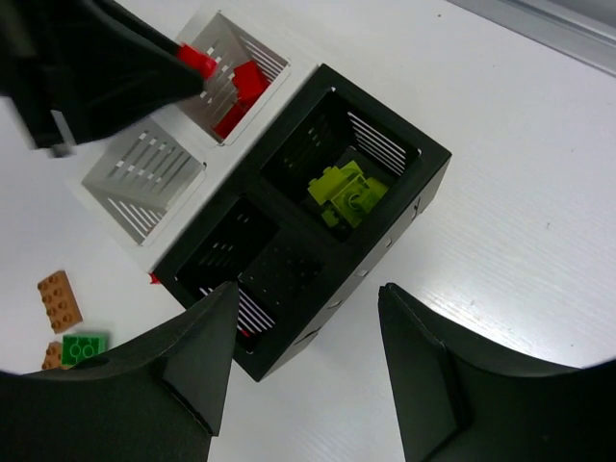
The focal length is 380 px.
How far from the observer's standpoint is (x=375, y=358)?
0.35 meters

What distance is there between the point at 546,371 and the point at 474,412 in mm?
14

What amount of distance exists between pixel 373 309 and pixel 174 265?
18.5 cm

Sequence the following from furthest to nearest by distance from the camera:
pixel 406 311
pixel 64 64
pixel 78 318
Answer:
pixel 78 318
pixel 64 64
pixel 406 311

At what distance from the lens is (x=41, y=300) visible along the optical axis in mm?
433

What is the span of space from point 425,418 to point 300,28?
0.41 meters

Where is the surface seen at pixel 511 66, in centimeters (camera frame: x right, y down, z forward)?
(18.5, -15.9, 35.4)

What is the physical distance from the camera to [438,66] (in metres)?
0.37

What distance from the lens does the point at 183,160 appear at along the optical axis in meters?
0.36

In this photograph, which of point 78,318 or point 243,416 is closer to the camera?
point 243,416

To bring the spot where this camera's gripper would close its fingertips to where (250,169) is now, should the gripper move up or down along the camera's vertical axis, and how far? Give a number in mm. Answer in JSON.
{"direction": "up", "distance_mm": 66}

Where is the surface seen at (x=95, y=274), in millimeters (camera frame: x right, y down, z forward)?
(-247, 44, 424)

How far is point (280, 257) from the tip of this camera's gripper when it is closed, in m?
0.21

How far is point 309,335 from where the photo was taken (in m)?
0.29

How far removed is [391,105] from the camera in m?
0.37

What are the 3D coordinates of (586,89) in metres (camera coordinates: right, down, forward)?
(0.245, -0.132, 0.337)

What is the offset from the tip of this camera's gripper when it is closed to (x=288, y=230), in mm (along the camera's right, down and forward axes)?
(-15, -25, 97)

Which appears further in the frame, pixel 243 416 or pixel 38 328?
pixel 38 328

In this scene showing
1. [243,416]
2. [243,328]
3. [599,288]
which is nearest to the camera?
[243,328]

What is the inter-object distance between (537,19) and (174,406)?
446 mm

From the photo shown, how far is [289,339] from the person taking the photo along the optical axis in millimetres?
238

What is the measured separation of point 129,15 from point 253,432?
1.160 feet

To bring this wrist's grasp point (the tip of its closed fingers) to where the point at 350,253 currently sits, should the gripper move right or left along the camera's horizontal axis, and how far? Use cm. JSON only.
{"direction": "right", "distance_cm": 2.5}

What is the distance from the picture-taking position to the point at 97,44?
0.18 metres

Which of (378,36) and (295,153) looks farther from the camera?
(378,36)

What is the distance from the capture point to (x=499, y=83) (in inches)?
13.95

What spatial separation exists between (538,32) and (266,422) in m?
0.46
